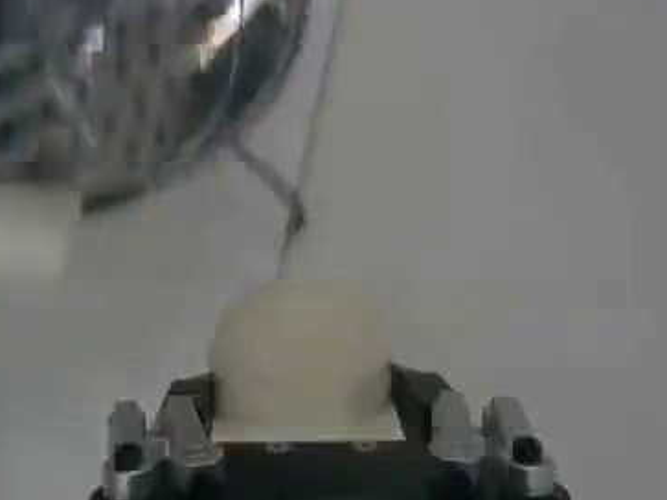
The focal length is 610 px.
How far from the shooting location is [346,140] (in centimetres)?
61.0

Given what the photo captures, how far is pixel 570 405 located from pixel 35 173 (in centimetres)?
67.8

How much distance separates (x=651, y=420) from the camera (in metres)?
0.827

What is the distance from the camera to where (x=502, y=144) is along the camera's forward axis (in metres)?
0.734

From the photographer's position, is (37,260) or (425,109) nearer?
(37,260)

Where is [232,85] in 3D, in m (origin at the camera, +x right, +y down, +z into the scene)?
(-0.059, -0.095, 0.349)

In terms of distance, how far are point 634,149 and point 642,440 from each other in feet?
1.226

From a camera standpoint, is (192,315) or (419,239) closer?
(192,315)

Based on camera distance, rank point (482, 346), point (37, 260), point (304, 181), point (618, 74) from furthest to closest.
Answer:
point (618, 74) → point (482, 346) → point (304, 181) → point (37, 260)

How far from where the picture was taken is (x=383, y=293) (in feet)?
2.038

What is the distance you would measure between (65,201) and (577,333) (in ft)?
2.221

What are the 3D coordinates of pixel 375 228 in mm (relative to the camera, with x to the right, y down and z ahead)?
(42, -22, 630)

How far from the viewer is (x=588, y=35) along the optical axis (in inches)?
31.65

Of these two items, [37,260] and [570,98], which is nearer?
[37,260]

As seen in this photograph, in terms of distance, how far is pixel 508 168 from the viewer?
74.0 cm

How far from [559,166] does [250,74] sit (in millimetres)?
561

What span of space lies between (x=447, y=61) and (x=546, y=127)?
0.186 meters

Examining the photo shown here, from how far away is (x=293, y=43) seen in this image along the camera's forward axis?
343 millimetres

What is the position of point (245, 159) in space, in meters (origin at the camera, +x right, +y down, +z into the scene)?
(-0.084, -0.085, 0.568)

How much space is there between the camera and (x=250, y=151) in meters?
0.573

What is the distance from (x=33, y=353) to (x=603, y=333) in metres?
0.675

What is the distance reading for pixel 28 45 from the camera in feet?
1.025

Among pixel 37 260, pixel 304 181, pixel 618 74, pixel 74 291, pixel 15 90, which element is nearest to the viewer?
pixel 37 260
